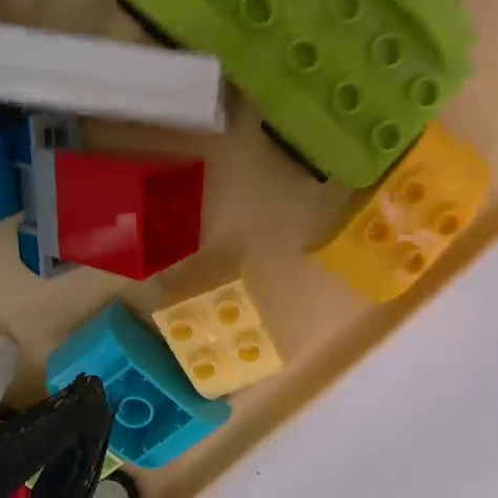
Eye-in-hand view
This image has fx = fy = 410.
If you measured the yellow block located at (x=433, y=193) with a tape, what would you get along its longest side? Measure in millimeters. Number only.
61

